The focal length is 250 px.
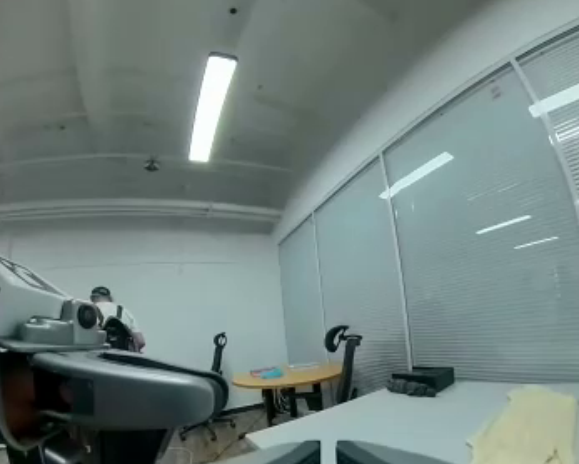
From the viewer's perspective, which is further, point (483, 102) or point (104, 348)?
point (483, 102)

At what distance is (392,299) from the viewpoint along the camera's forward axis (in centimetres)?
156.4

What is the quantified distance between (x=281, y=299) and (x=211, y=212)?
142.6cm

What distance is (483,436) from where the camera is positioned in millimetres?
372

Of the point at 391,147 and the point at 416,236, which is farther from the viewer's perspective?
the point at 391,147

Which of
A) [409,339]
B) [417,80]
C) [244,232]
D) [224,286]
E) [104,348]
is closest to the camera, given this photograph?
[104,348]

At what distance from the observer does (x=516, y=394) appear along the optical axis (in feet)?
1.789

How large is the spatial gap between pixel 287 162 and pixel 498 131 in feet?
8.753

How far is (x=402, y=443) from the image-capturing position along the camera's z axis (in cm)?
45.9

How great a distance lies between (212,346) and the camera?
111.73 inches

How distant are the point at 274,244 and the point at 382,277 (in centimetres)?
213.2

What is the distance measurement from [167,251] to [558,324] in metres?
3.717

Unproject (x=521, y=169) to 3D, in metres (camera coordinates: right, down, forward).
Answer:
(1.056, -0.379, 0.936)

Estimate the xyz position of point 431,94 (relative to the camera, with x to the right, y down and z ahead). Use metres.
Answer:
(0.868, -0.960, 1.501)

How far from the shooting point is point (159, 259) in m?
3.153

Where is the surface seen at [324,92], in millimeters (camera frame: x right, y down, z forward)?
(337, -1555, 2787)

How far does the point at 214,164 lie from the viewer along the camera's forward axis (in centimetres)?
346.2

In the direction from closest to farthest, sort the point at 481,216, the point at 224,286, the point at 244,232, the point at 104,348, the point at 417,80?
the point at 104,348 → the point at 481,216 → the point at 417,80 → the point at 224,286 → the point at 244,232

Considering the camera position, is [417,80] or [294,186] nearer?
[417,80]

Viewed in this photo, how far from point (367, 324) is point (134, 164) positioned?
135.50 inches

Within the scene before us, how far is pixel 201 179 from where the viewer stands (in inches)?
140.74

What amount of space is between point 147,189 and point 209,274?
1.405m

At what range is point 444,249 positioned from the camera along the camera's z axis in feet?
4.160
